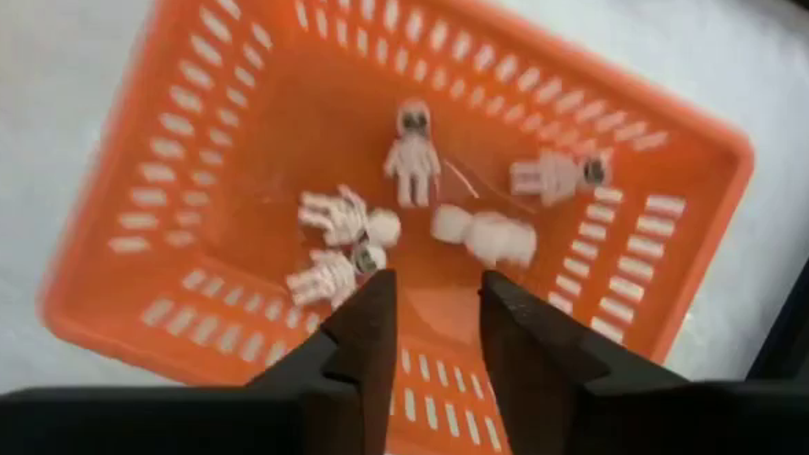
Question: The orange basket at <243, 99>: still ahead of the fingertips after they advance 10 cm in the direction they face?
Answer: no

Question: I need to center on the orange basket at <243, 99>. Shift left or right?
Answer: For the orange basket at <243, 99>, it's left.

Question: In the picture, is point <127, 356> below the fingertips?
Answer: Yes.

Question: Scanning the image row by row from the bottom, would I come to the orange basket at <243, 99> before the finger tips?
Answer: No.

